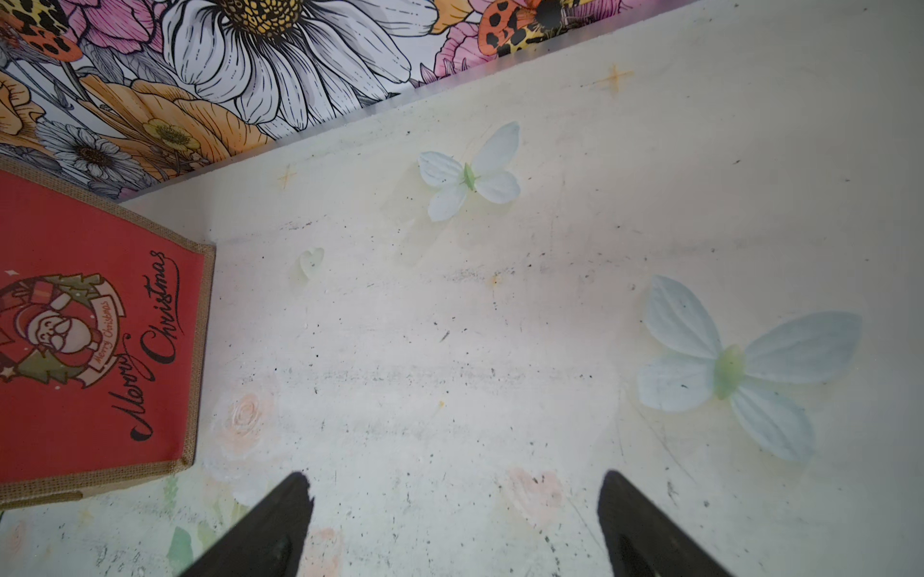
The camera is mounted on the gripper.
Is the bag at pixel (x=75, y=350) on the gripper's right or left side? Left, I think.
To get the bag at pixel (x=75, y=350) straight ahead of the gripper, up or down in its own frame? Shift down.
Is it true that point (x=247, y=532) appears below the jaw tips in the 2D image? Yes.
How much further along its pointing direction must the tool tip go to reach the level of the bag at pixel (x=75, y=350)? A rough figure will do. 17 centimeters in the pointing direction.
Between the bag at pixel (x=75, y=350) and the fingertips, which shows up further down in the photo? The fingertips are further down in the photo.
